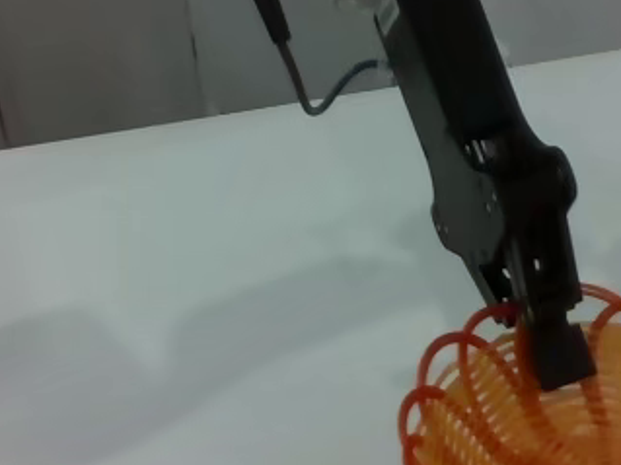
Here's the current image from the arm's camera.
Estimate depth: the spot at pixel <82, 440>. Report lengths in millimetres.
About 501 millimetres.
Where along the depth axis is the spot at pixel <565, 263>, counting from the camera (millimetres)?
I'd say 387 millimetres.
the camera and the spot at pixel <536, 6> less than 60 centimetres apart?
no
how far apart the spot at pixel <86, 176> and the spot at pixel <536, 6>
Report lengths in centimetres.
It comes to 82.9 centimetres.
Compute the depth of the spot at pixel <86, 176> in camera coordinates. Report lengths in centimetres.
The spot at pixel <86, 176> sits about 71.8 centimetres away.
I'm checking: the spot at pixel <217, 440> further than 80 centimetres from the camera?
no
